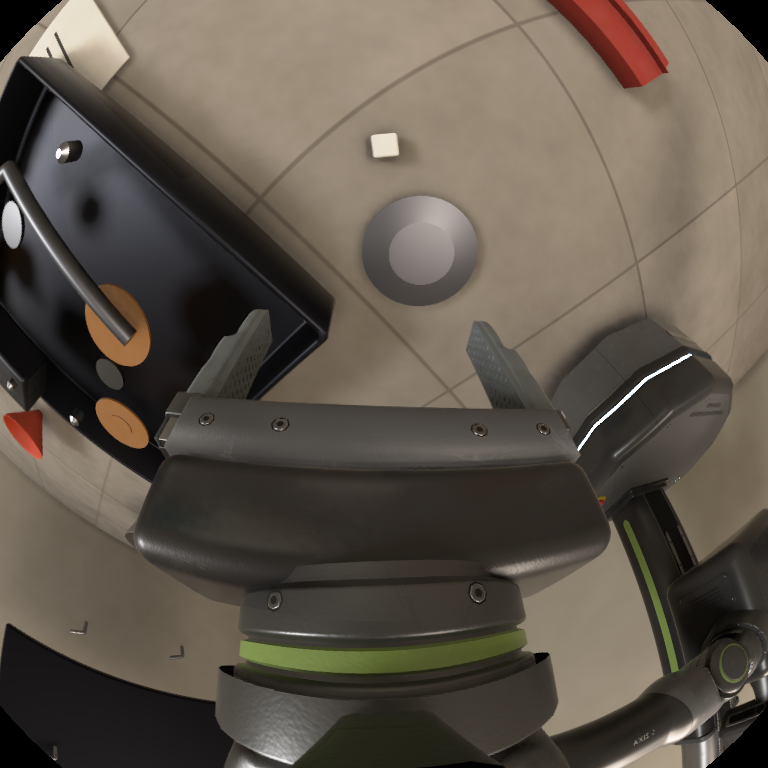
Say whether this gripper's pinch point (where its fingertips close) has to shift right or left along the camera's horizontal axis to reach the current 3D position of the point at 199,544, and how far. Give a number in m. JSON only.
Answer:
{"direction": "left", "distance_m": 0.028}

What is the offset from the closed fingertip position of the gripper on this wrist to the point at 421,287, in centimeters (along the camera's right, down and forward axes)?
(6.6, -12.2, 29.5)

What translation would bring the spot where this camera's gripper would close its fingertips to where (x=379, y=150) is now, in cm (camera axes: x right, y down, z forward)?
(0.1, -27.8, 15.4)

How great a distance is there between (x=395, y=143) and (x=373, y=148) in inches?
1.18

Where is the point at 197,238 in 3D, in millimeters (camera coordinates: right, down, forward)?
(-296, -231, 377)

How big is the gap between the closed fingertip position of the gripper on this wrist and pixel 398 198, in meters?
0.33

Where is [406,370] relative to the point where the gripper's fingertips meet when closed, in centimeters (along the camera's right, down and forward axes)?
(5.0, 0.4, 41.8)

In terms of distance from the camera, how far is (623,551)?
80.5cm

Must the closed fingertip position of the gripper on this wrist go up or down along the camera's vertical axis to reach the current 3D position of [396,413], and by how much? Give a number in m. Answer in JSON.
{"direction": "down", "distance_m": 0.038}

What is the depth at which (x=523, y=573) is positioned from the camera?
0.157ft

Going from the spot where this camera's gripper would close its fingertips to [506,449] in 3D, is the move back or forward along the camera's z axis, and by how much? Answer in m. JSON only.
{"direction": "back", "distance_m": 0.091}

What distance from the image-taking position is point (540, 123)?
0.960ft

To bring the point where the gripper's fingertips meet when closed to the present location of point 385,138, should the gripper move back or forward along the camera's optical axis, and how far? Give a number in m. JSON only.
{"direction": "forward", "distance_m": 0.143}

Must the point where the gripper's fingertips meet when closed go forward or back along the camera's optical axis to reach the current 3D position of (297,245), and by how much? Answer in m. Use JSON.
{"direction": "forward", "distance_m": 0.256}

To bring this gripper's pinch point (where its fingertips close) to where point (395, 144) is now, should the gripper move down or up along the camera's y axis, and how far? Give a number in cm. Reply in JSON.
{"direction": "up", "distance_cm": 28.5}

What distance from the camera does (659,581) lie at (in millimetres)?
334

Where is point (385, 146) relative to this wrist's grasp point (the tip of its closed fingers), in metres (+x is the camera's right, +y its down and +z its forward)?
(0.009, -0.282, 0.151)

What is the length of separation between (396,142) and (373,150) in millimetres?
33

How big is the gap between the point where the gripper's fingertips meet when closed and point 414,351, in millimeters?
398

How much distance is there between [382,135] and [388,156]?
3.2cm
